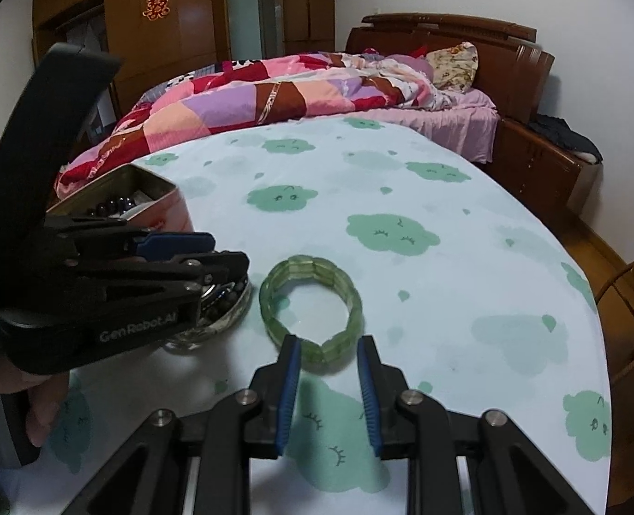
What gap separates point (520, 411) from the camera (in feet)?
0.323

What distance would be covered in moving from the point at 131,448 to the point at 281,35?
3553 mm

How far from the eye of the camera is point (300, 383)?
0.431ft

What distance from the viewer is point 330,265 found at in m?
0.174

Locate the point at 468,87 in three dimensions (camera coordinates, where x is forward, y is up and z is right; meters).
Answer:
(1.203, 0.962, 0.827)

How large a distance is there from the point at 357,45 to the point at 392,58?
1241mm

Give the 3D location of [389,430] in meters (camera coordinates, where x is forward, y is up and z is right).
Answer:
(0.063, -0.046, 0.019)

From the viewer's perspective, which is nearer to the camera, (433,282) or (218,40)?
(433,282)

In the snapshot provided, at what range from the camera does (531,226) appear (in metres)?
0.204

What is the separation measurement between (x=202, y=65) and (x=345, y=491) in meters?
3.502

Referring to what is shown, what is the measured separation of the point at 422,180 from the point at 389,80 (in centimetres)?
113.9

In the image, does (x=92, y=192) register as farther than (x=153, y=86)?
No

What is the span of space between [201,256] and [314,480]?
0.124 metres

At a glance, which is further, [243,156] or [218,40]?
[218,40]

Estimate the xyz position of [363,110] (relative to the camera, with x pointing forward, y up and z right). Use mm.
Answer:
(1004, 583, 180)

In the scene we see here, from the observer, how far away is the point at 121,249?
0.138m

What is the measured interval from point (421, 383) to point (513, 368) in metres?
0.056

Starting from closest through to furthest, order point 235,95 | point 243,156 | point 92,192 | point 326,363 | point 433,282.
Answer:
point 326,363 → point 433,282 → point 92,192 → point 243,156 → point 235,95

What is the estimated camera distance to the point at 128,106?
232.7 cm

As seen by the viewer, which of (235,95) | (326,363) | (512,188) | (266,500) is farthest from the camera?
(512,188)

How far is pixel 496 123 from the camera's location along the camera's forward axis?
1.139m

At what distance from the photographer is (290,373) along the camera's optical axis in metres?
0.090

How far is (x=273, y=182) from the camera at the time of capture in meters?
0.277
